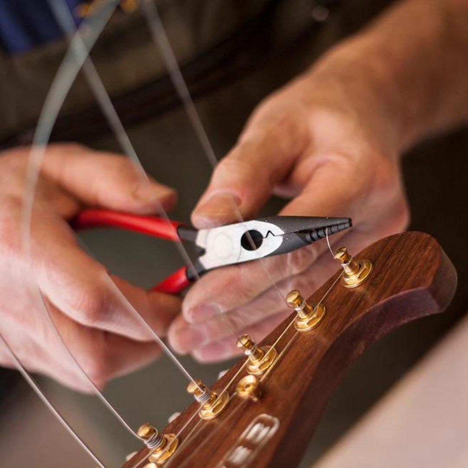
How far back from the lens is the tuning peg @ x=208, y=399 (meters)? 0.429 metres
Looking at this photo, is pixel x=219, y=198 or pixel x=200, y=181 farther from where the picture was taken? Pixel x=200, y=181
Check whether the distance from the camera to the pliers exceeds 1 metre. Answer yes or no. No
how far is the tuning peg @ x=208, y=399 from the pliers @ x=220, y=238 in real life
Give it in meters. 0.091 metres
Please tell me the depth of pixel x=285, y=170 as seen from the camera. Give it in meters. 0.563 metres
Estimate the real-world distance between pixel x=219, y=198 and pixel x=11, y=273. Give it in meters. 0.127 metres
